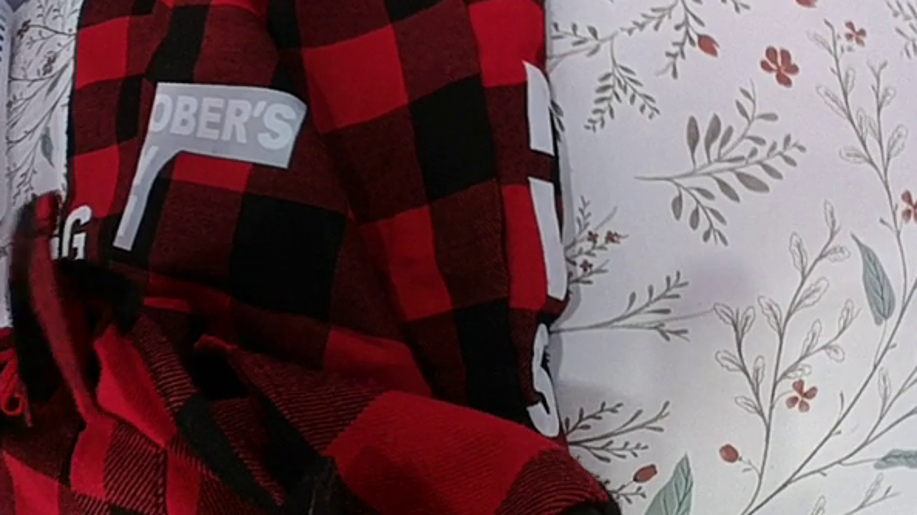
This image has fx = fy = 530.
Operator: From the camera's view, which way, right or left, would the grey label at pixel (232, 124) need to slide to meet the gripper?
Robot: right
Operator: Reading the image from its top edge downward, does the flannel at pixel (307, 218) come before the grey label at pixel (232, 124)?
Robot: no
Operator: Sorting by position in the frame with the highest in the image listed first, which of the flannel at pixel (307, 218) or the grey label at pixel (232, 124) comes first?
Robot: the grey label
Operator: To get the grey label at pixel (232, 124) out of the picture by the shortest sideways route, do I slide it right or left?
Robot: left
